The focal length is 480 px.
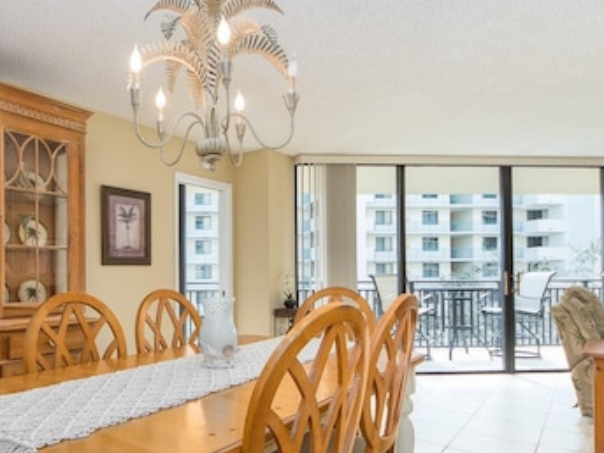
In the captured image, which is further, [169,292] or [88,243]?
[88,243]

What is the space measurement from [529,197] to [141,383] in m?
5.22

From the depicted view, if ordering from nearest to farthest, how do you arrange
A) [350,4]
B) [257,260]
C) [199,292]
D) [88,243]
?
1. [350,4]
2. [88,243]
3. [257,260]
4. [199,292]

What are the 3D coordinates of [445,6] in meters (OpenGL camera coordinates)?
(0.60, 0.98, -2.41)

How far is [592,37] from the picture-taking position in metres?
2.89

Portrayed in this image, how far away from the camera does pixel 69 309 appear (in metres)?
1.93

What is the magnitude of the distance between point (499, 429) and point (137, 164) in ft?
10.8

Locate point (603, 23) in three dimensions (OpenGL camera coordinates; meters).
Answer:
(1.39, 0.96, -2.74)

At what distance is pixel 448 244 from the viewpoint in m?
5.71

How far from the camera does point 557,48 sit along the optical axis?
2.98 meters

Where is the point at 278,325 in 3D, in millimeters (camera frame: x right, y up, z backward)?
(-279, -995, -4735)

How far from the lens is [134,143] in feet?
12.2

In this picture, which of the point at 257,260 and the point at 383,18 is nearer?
the point at 383,18

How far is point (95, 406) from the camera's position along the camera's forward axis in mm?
1219

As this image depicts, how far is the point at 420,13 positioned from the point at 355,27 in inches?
11.5

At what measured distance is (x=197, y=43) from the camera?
1.70 metres

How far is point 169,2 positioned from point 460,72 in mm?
2164

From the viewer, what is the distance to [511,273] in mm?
5579

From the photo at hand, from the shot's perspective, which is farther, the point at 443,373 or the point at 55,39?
the point at 443,373

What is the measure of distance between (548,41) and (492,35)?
1.08ft

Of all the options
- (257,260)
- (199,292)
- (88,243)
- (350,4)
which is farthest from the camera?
(199,292)

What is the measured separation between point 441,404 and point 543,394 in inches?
42.7

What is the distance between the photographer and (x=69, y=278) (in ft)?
8.63
